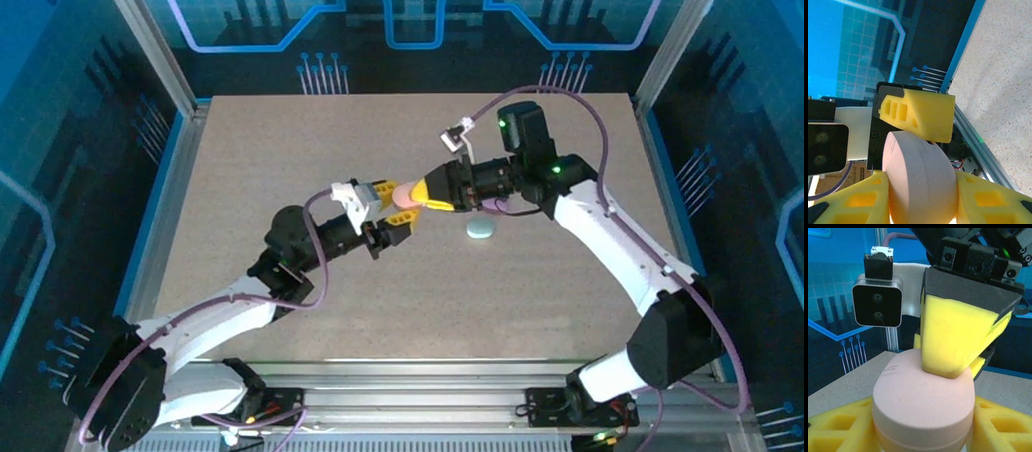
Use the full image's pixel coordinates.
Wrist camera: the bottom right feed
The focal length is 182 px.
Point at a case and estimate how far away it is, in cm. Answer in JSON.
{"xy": [922, 401], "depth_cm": 6.5}
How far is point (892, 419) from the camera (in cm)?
5.8
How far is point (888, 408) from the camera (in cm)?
6.1
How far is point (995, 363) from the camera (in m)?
0.704
